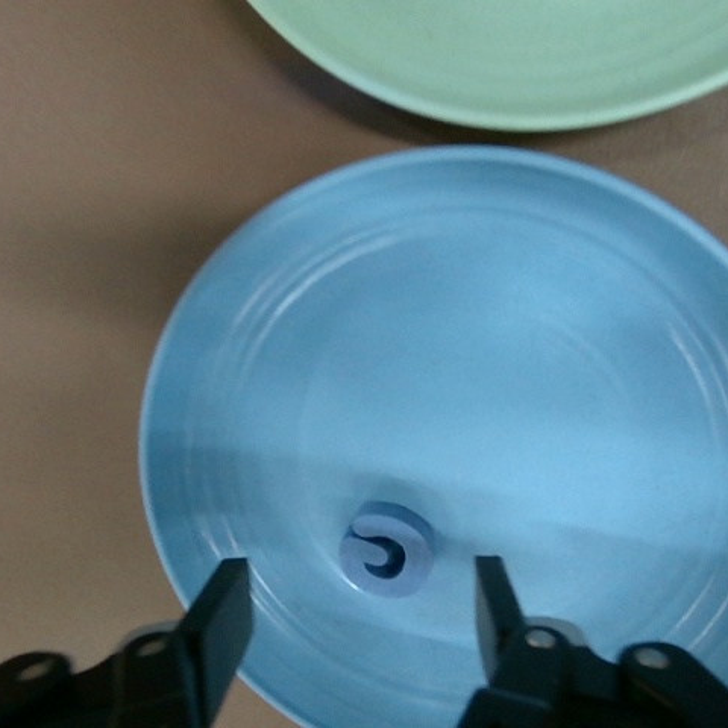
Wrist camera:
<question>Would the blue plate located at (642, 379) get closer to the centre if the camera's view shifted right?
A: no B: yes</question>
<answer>B</answer>
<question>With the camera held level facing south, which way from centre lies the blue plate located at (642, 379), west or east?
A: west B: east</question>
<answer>A</answer>
